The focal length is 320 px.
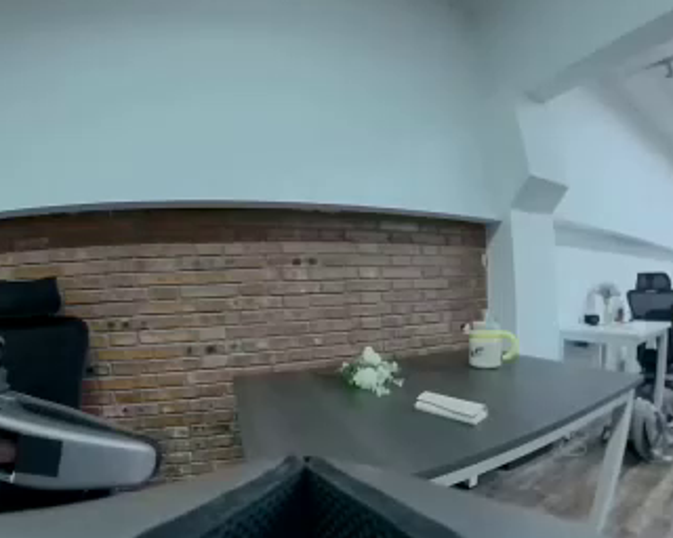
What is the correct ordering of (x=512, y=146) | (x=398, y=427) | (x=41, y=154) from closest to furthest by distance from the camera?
(x=398, y=427) < (x=41, y=154) < (x=512, y=146)

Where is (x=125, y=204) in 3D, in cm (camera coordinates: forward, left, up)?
(105.8, 79.2, 26.3)

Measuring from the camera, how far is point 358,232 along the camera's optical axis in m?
1.498

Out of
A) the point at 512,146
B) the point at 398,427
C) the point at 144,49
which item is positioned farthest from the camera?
the point at 512,146

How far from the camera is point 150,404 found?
1.081 meters

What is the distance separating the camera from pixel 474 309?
1.720 m

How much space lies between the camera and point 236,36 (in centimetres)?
126.0

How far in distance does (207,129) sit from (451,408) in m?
1.269

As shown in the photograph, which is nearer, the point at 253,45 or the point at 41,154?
the point at 41,154

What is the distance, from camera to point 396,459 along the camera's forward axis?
1.612ft

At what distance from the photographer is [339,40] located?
144.6 cm

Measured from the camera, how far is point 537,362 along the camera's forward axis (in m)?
1.111

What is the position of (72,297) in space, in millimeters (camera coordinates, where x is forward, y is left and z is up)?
(1019, 1044, -88)

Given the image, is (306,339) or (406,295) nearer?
(306,339)

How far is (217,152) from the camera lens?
1174 mm

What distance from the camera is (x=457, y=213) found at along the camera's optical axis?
1.567 metres

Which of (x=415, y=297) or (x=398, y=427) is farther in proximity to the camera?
(x=415, y=297)

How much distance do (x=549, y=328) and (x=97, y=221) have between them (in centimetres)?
232.8

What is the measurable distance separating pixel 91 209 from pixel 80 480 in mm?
1290

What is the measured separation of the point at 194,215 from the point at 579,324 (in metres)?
2.620

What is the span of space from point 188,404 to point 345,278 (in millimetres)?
879

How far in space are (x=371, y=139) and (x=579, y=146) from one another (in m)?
1.897

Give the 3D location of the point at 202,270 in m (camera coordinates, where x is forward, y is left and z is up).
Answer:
(1.224, 0.540, 0.003)
